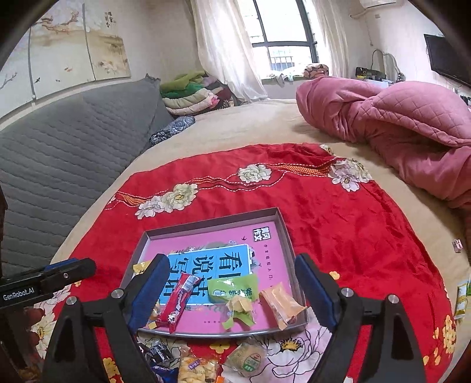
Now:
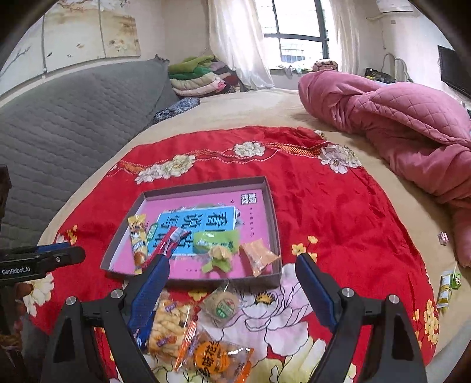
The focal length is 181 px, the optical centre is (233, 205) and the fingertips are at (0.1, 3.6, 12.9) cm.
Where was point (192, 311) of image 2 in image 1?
[217, 365]
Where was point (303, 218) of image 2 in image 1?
[322, 252]
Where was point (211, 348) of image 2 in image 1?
out of view
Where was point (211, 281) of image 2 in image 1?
[235, 337]
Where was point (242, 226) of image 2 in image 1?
[258, 268]
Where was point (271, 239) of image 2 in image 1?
[292, 283]
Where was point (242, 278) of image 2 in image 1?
[266, 330]
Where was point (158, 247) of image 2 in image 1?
[171, 300]
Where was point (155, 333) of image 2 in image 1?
out of view
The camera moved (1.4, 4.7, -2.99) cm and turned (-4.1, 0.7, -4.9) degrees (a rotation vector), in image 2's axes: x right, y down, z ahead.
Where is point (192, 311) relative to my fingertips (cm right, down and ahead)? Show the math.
Match in image 1: (217, 365)
Lens distortion: too large to triangulate
Estimated depth: about 20.0 cm
Right of the camera: about -5.2 cm
Down from the camera: about 13.5 cm
Offset = (right, down, depth) - fingertips = (-5.2, 13.5, 20.0) - (0.1, 3.6, 12.9) = (-5.3, 9.9, 7.1) cm
If I closed now, would that point be between the fingertips? no
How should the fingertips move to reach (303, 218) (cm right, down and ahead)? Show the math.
Match in image 1: (322, 252)
Lens distortion: too large to triangulate
Estimated depth: about 29.4 cm
Right of the camera: about 12.0 cm
Down from the camera: about 2.1 cm
Offset = (right, down, depth) - fingertips = (12.0, 2.1, 29.4) - (0.1, 3.6, 12.9) = (11.9, -1.5, 16.5) cm
If I closed now, would that point be between the fingertips? no
